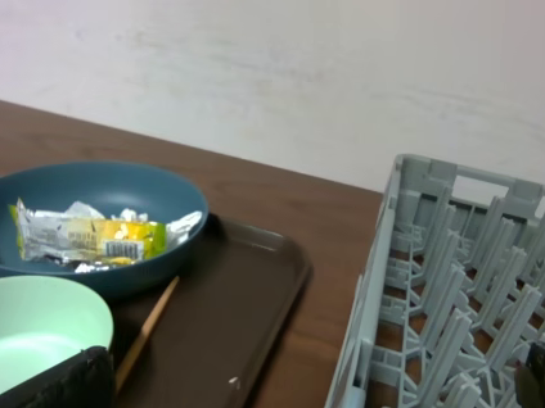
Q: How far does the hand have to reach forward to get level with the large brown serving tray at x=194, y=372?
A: ~15.3 cm.
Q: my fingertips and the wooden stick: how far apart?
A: ~25.1 cm.
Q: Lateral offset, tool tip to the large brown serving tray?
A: Left by 8.2 cm.
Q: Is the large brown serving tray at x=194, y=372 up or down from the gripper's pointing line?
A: Down.
